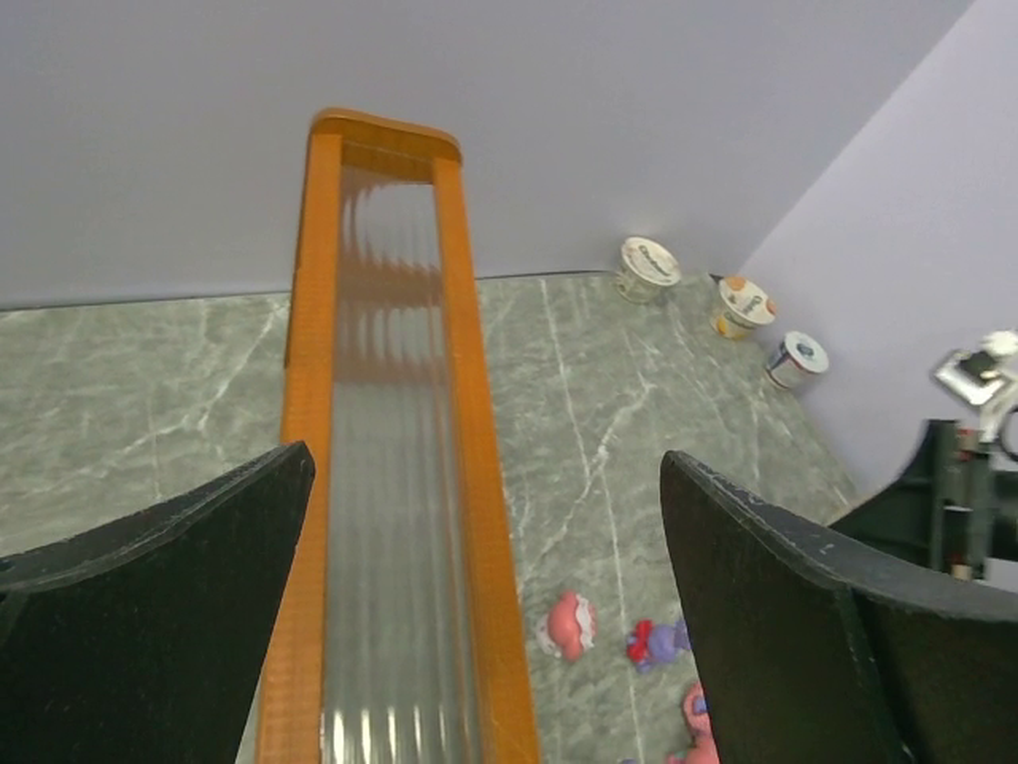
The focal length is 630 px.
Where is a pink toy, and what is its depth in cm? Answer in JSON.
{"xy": [567, 632], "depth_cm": 54.0}
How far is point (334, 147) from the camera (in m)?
0.420
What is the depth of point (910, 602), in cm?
6.1
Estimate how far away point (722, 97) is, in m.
0.714
